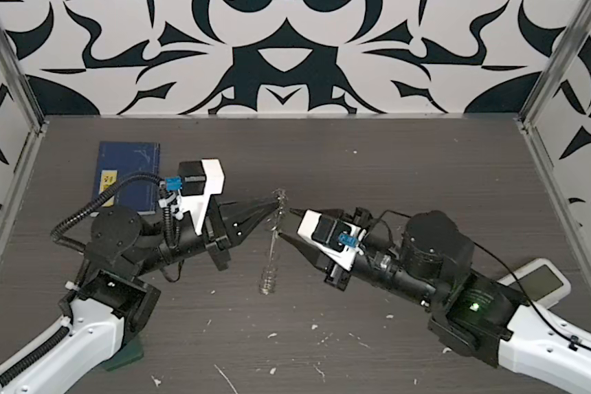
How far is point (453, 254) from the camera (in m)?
0.52
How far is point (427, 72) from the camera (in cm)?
118.7
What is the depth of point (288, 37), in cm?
111.0
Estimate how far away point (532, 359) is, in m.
0.51
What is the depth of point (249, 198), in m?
0.65
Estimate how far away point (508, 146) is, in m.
1.23
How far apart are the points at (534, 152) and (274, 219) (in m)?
0.84
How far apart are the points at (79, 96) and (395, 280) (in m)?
0.90
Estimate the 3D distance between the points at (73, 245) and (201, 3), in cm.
65.5
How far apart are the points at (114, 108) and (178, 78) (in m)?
0.20
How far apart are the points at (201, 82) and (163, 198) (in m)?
0.66
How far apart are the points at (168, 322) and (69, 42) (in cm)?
62.2
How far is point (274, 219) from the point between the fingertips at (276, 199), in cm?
2.6
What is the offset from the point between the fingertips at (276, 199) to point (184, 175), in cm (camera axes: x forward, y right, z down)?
-9.8, -10.3, -3.2
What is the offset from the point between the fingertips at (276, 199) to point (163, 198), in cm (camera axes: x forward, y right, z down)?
-8.1, -12.8, -0.6
